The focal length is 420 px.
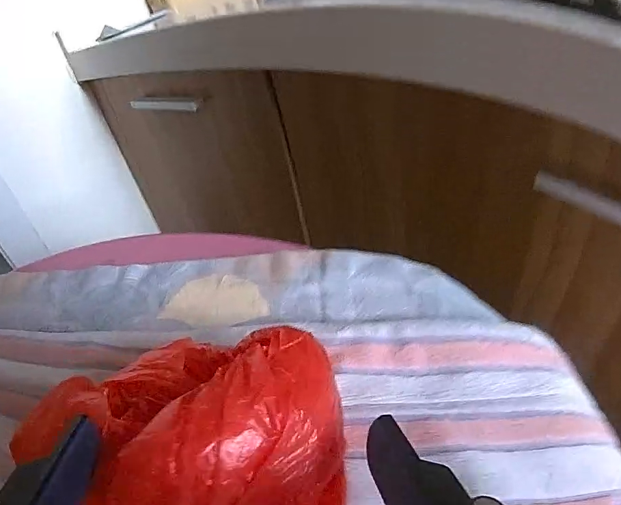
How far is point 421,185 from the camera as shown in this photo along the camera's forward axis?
30.8 centimetres

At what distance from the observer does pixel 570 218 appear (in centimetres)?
23.3

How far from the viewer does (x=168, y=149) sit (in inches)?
21.01

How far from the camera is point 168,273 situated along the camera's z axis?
0.750 feet

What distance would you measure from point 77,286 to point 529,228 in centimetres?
29.6

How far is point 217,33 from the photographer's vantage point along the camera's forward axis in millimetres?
323

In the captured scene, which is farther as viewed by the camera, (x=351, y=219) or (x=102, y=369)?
(x=351, y=219)

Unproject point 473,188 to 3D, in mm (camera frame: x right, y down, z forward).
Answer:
(114, -46, 277)

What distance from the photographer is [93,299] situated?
0.219 meters

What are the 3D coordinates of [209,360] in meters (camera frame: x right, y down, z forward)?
(-0.032, 0.034, 0.128)

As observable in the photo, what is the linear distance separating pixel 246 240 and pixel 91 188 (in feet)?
1.664

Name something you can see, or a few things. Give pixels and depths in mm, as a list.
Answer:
- red bag (218, 461): 92 mm

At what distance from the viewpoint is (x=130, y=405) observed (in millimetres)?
113

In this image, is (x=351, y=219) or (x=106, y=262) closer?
(x=106, y=262)

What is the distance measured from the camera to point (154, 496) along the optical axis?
0.086 meters

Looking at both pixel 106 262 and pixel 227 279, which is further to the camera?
pixel 106 262

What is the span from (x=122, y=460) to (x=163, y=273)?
0.148m

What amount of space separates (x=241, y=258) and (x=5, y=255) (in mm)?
530
